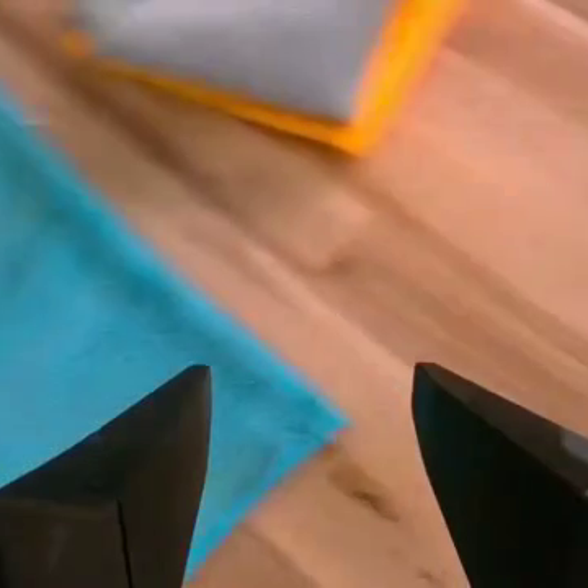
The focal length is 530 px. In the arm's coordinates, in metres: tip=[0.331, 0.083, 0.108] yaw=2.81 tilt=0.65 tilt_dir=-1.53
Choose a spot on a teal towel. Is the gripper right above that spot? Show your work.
Teal towel: at (26, 319)
Spot straight below the gripper: (367, 407)
Gap right in the image ≈ -0.165 m
Gap up in the image ≈ 0.043 m
Image right, in the arm's axes = (cos(yaw), sin(yaw)) = (cos(2.81), sin(2.81)) = (-0.946, 0.326)
Image up, in the arm's axes = (-sin(yaw), cos(yaw)) = (-0.326, -0.946)
Move = gap right * image right + gap up * image up = -0.165 * (-0.946, 0.326) + 0.043 * (-0.326, -0.946) = (0.142, -0.094) m
Target = tip + move = (0.331, 0.083) + (0.142, -0.094) = (0.473, -0.011) m
Distance to move = sqrt(0.142^2 + (-0.094)^2) = 0.170 m
Lined up (within 0.02 m)? 0.170 >= 0.02, so no
